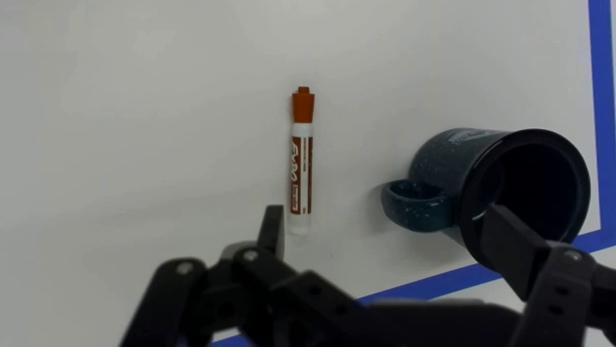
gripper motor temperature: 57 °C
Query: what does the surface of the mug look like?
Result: it's dark with a sprinkling of tiny light speckles.
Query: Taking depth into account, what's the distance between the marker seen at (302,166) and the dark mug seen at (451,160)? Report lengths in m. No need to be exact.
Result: 0.12
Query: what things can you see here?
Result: there's a marker, a dark mug lying on its side, blue tape lines and parts of a black gripper.
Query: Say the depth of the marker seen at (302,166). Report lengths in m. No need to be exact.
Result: 0.31
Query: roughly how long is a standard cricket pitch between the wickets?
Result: it's about 20 metres, or 22 yards.
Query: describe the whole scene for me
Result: a white surface is seen from above, with a capped marker near the middle and a dark mug tipped over on the right. blue lines run along the right side and across the bottom right. black gripper fingers reach in from the bottom edge.
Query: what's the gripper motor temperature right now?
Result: the gripper motor is at 57 °c.
